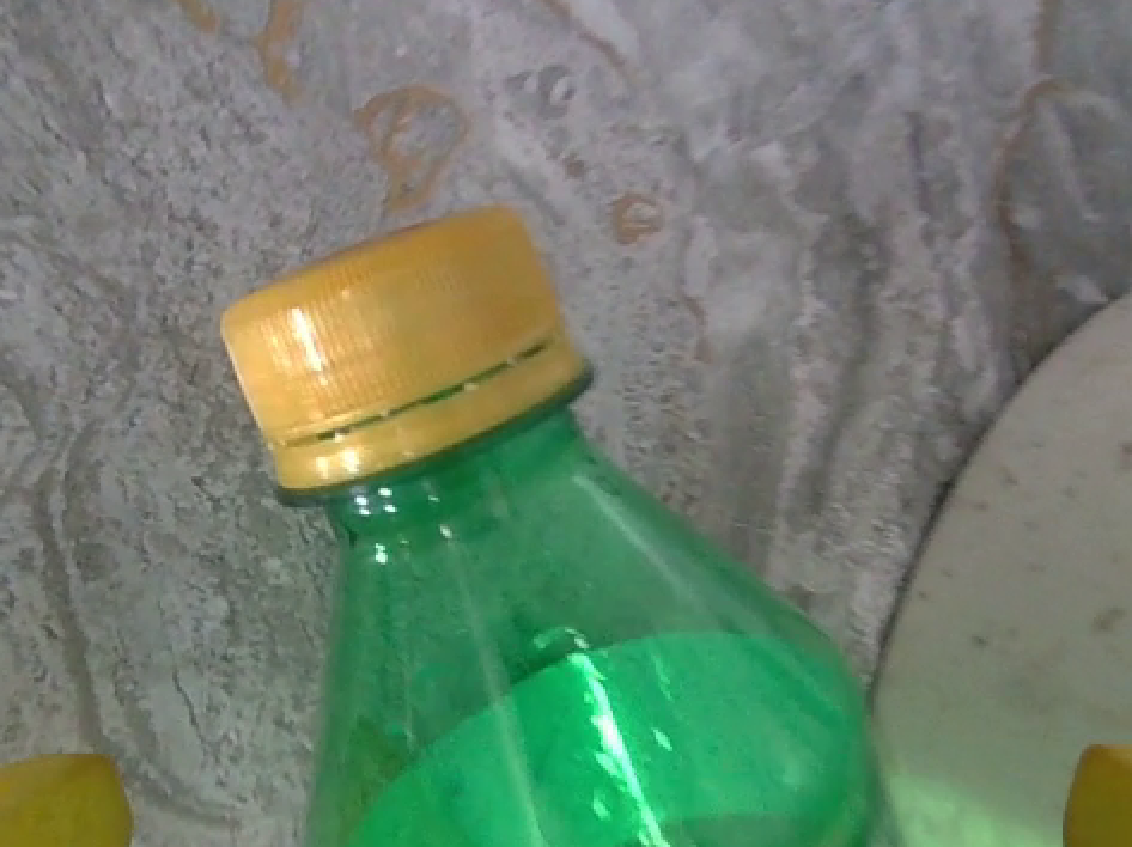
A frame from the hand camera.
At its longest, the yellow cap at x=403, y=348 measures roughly 3 cm.
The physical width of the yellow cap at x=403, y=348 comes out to 2 cm.
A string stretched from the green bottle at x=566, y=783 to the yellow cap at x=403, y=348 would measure 4 cm.
